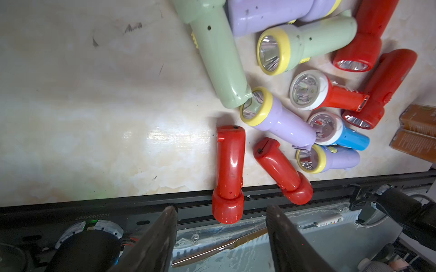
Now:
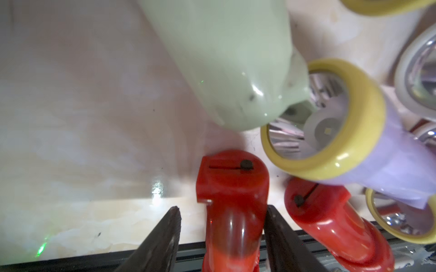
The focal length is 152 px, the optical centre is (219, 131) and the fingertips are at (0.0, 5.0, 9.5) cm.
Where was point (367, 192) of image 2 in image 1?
[297, 153]
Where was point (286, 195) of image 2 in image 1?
[254, 150]
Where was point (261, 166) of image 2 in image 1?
[241, 127]
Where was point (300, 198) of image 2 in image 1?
[260, 149]
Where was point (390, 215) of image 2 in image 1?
[305, 162]
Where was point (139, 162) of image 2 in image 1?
[187, 130]
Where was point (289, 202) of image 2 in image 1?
[255, 153]
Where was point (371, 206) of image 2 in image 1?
[298, 159]
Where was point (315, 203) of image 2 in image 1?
[266, 150]
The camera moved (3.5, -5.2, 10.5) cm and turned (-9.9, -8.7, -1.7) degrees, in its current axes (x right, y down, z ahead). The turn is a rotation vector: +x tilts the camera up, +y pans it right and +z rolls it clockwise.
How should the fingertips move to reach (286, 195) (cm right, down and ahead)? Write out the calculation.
Match in image 1: (254, 150)
Lens distortion: small
With the camera's turn undone = (254, 150) rotated by (9.9, 8.7, 1.7) degrees = (279, 125)
Disparity in y = 125 - 195 = -70 px
Pixels from centre = 125 - 131 = -6 px
Depth = (focal length * move down - pixels from centre * move ahead) / disparity = (152 * (-5.2) - (-6) * 10.5) / (-70) = (-790.4 - (-63)) / (-70) = -727.4 / (-70) = 10.4 cm
Right of the camera ~ 4.5 cm
Down from the camera ~ 4.1 cm
Offset = (right, down, depth) - fingertips = (4.5, 4.1, 10.4) - (0.0, 5.0, 9.5) = (4.5, -0.9, 0.9) cm
Is that point where the fingertips would close? maybe
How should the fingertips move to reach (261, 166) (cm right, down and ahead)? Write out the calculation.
Match in image 1: (241, 127)
Lens distortion: small
With the camera's turn undone = (241, 127) rotated by (9.9, 8.7, 1.7) degrees = (267, 101)
Disparity in y = 101 - 166 = -65 px
Pixels from centre = 101 - 131 = -30 px
Depth = (focal length * move down - pixels from centre * move ahead) / disparity = (152 * (-5.2) - (-30) * 10.5) / (-65) = (-790.4 - (-315)) / (-65) = -475.4 / (-65) = 7.3 cm
Right of the camera = (x - centre x) * depth / focal length = (261 - 219) * 7.3 / 152 = 2.0 cm
Down from the camera = (y - centre y) * depth / focal length = (166 - 131) * 7.3 / 152 = 1.7 cm
Offset = (right, down, depth) - fingertips = (2.0, 1.7, 7.3) - (0.0, 5.0, 9.5) = (2.0, -3.3, -2.2) cm
Is that point where the fingertips would close? no
